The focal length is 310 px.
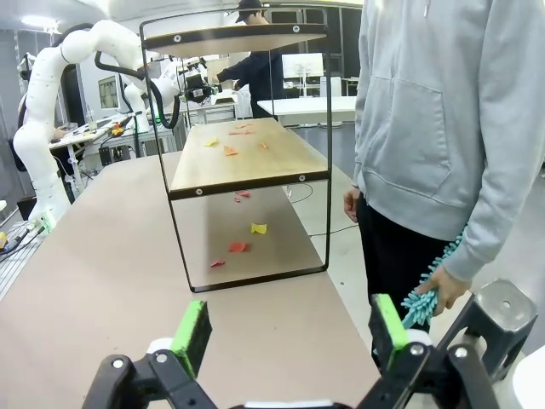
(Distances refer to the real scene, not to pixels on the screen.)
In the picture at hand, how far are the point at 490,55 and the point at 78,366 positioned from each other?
2.359 ft

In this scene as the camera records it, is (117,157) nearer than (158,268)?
No

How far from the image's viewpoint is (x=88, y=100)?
5084 mm

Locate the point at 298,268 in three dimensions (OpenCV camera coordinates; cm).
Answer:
(4.2, 8.8, 46.6)

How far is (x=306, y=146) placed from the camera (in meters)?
0.488

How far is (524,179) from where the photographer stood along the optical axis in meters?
0.352

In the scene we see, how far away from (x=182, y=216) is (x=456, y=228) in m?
0.559

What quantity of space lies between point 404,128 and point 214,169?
1.119 ft

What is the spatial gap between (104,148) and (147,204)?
181.8 centimetres

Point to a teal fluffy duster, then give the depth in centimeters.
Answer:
[423, 302], 54.4 centimeters

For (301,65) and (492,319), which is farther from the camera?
(301,65)

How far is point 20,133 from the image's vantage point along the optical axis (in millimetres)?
690

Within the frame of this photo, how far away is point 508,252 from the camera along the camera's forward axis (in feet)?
5.003

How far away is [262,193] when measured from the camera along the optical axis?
725mm

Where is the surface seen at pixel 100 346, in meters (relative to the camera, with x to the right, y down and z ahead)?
(-0.226, 0.179, 0.337)

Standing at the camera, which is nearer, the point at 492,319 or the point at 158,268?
the point at 158,268

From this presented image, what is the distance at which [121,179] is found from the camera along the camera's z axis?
0.902 m

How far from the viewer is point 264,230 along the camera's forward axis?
0.572m
